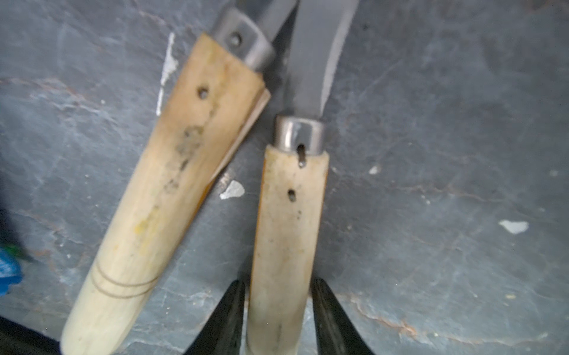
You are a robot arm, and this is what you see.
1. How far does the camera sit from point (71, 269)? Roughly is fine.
Point (71, 269) has a depth from the camera of 10 cm.
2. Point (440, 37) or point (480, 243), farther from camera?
Comparing point (480, 243) and point (440, 37), the more distant object is point (480, 243).
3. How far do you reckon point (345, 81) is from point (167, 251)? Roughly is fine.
Point (345, 81) and point (167, 251) sit about 8 cm from each other.
